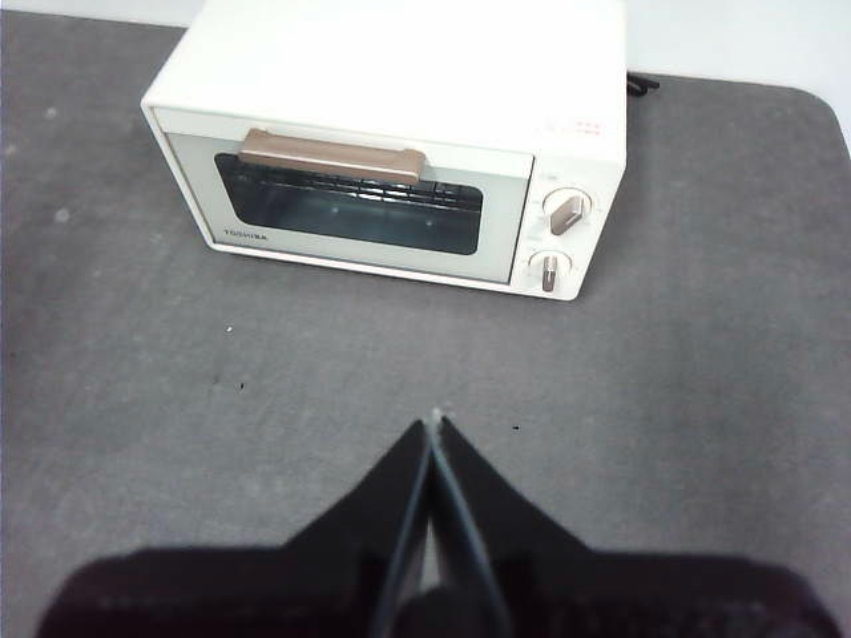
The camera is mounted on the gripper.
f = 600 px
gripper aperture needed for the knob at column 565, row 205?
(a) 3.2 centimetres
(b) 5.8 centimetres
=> a
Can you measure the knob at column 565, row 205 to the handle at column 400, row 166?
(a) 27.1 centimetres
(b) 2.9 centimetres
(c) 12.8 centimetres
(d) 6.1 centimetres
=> c
